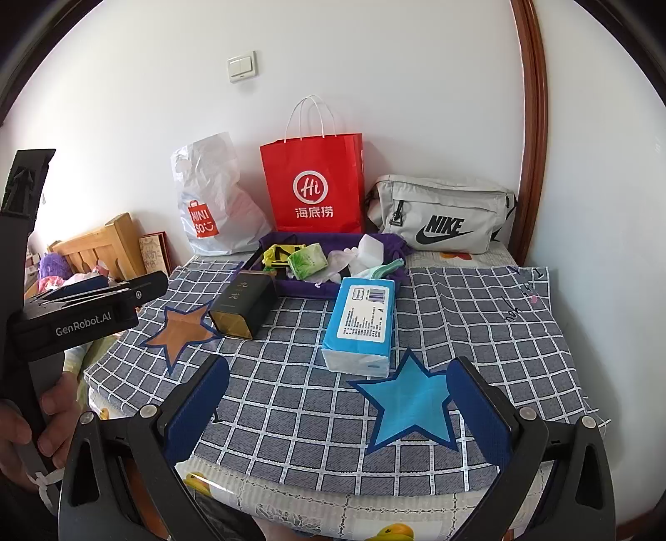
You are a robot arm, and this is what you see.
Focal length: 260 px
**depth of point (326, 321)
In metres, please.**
0.442 metres

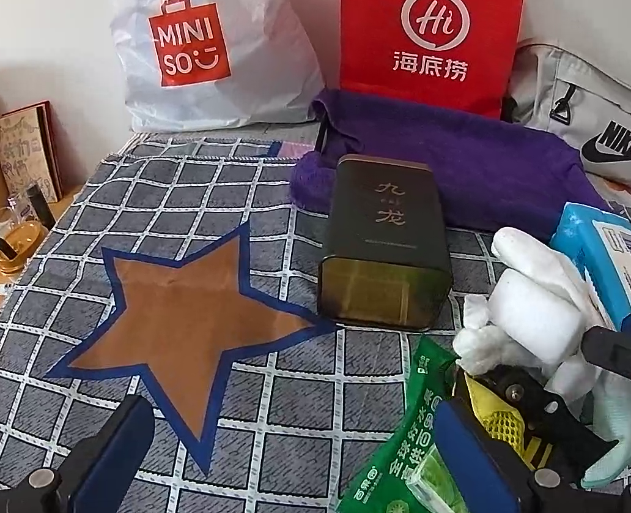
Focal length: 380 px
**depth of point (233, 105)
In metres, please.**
0.408 metres

